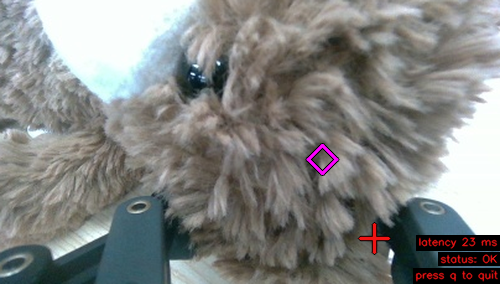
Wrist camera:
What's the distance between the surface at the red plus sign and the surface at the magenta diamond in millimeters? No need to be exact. approx. 33mm
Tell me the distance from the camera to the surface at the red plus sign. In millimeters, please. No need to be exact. approx. 75mm
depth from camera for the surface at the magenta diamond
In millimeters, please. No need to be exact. approx. 61mm
